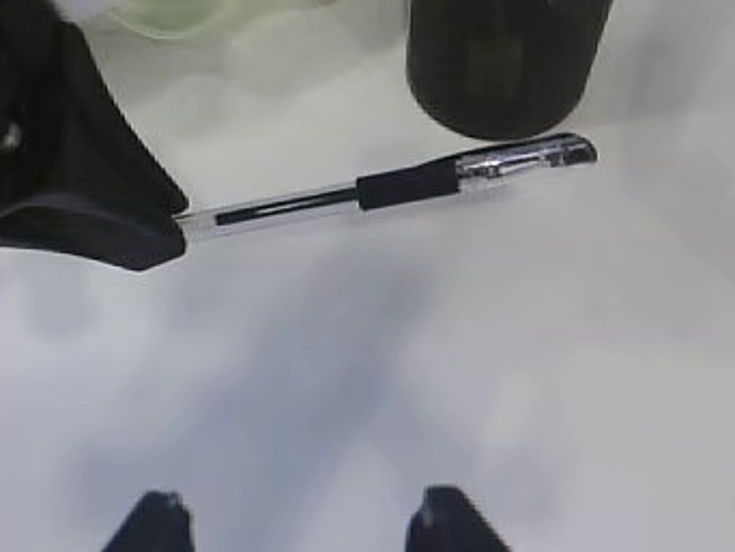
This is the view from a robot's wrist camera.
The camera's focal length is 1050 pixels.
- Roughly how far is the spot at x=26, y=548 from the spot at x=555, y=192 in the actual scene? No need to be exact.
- Around 0.25 m.
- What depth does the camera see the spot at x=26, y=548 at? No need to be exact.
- Around 0.37 m.
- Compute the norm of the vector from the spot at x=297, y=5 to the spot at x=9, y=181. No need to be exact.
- Around 0.27 m.
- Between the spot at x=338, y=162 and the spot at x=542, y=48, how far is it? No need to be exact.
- Around 0.10 m.
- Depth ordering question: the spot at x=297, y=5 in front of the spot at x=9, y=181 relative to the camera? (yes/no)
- No.
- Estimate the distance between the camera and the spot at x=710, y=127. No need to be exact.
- Around 0.46 m.
